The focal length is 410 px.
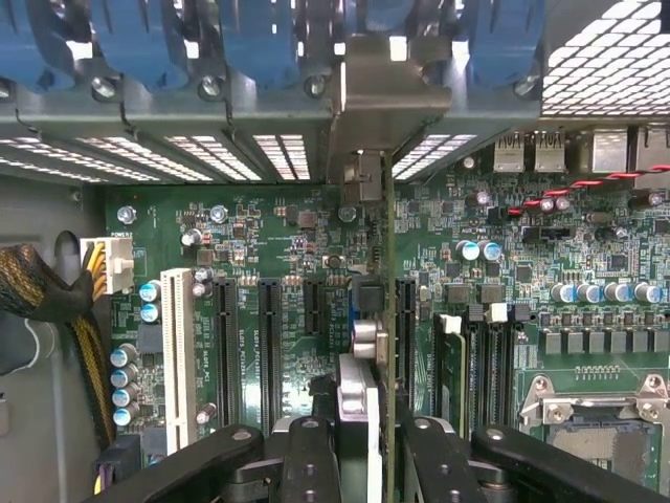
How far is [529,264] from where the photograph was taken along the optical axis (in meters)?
0.19

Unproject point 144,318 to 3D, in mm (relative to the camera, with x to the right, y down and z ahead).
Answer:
(-84, 27, 182)

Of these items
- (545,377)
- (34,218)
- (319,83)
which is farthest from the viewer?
(545,377)

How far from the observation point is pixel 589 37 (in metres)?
0.09

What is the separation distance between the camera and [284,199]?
188 mm

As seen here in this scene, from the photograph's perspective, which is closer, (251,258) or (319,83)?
(319,83)

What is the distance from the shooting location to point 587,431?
7.73 inches

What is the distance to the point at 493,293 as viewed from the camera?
0.622ft

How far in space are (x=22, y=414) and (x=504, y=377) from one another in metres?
0.20

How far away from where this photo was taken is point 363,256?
0.626 ft

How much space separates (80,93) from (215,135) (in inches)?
1.06

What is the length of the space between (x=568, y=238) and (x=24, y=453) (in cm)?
24.0

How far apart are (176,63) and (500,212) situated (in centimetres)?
15.8

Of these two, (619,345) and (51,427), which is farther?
(619,345)

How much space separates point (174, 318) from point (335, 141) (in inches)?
4.62

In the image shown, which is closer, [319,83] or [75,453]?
[319,83]

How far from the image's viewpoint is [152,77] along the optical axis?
0.238 ft

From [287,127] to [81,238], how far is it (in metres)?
0.14

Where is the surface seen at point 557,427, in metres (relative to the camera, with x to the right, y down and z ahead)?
(0.108, 0.082, 0.196)

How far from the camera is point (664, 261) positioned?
0.20 metres

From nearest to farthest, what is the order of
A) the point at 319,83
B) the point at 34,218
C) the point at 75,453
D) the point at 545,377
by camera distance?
the point at 319,83, the point at 34,218, the point at 75,453, the point at 545,377

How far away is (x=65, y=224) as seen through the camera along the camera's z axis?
0.17 metres

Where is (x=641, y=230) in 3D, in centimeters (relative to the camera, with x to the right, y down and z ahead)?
(14.6, -1.3, 19.4)
